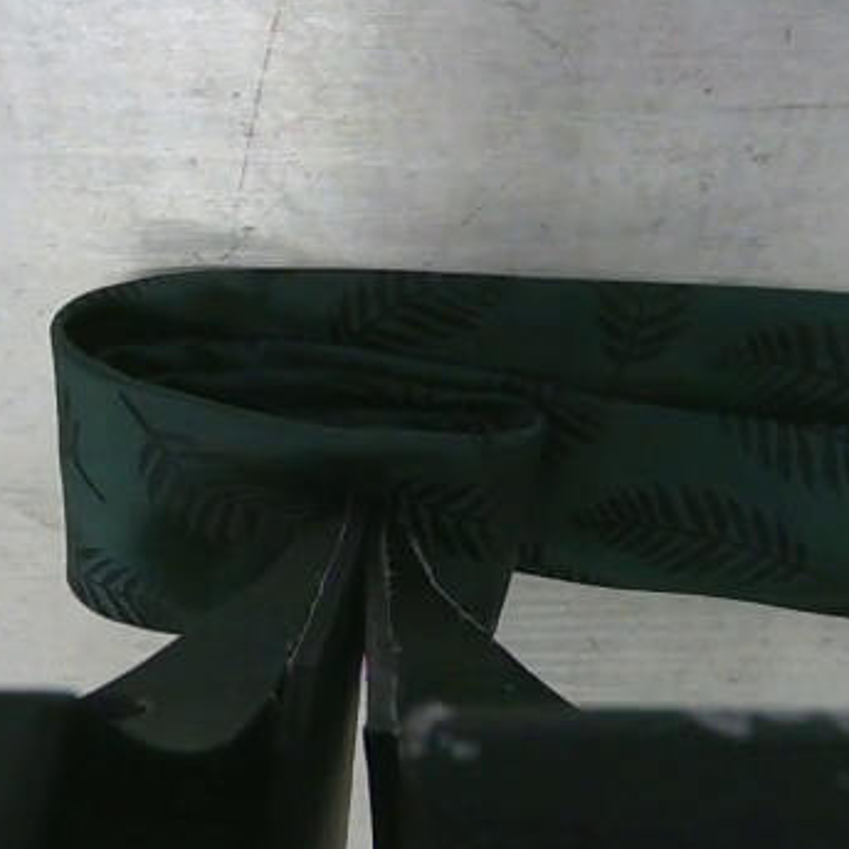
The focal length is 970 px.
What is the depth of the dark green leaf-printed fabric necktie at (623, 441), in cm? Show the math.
Actual size ≈ 5.1 cm
Opposite edges: (618, 585), (630, 284)
Size in the image = sqrt((630 - 618)^2 + (585 - 284)^2) = 301 px
Distance = focal length * actual size / size in the image = 970 * 5.1 / 301 = 16.4 cm
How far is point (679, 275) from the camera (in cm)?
15.3
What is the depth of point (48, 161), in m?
0.154
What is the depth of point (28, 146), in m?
0.153
